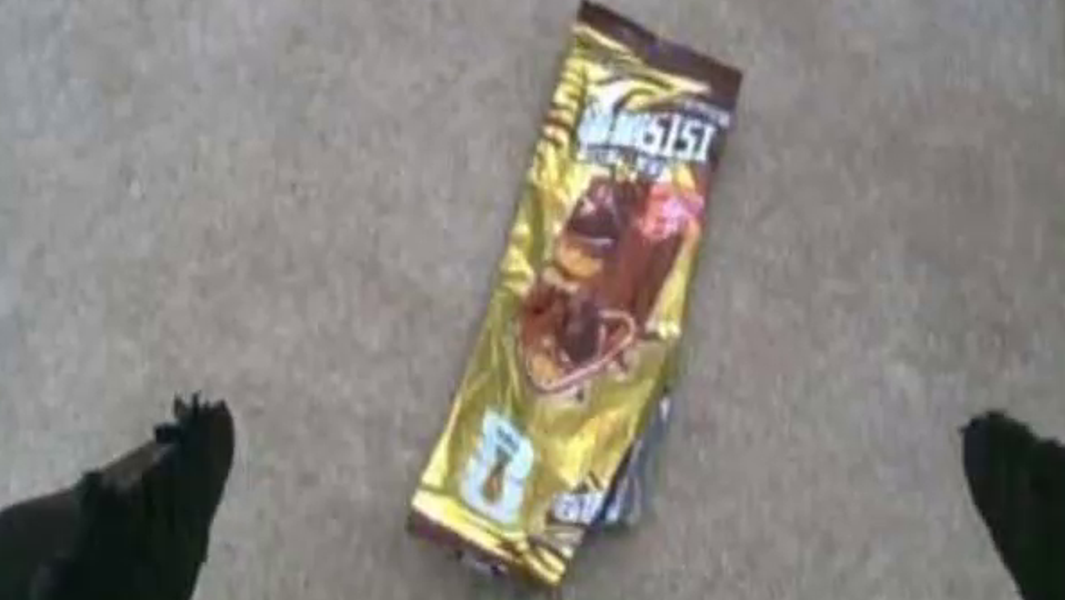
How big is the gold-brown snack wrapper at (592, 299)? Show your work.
True size ~ 20.4 cm
Endpoints: (502, 569), (679, 44)
Apparent size = sqrt((679 - 502)**2 + (569 - 44)**2) = 554 px
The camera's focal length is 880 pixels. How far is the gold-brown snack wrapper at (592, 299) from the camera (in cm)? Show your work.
Distance = focal length * true size / apparent size = 880 * 20.4 / 554 = 32.4 cm
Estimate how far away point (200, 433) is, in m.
0.11
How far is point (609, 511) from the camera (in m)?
0.30
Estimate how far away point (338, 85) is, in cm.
38.6
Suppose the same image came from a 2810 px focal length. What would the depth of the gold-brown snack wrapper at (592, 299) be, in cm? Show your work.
Distance = focal length * true size / apparent size = 2810 * 20.4 / 554 = 103.5 cm
